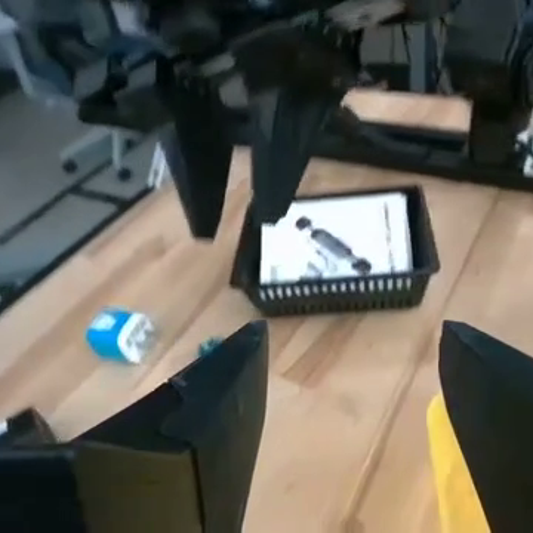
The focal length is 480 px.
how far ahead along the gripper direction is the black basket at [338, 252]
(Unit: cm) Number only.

25.9

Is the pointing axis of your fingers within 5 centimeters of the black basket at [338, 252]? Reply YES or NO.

NO

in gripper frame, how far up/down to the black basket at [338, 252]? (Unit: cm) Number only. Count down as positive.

6.8

